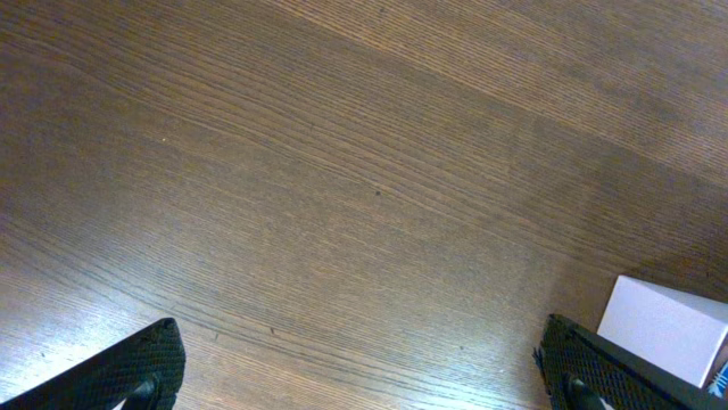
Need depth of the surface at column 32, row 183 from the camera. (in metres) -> The surface at column 32, row 183 has a depth from the camera of 0.300 m.
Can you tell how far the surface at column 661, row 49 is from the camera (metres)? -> From where the picture was taken, the surface at column 661, row 49 is about 0.294 m away.
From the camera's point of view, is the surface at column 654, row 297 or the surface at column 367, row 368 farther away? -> Comparing how far the surface at column 367, row 368 and the surface at column 654, row 297 are from the camera, the farther is the surface at column 367, row 368.
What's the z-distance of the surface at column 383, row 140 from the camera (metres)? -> The distance between the lens and the surface at column 383, row 140 is 0.300 m.
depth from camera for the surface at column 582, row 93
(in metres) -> The camera is separated from the surface at column 582, row 93 by 0.297 m.
